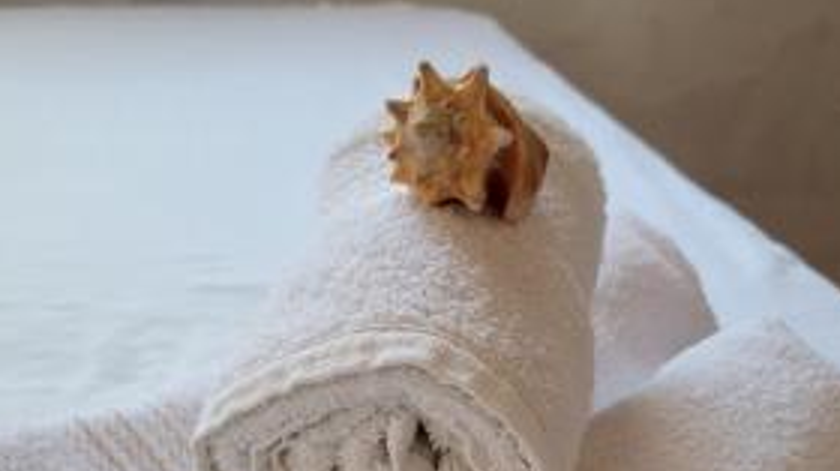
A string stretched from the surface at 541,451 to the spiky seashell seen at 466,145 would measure 12.2 cm.
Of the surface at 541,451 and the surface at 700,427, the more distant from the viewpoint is the surface at 700,427.
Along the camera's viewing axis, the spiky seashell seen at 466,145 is 74.3 cm out.
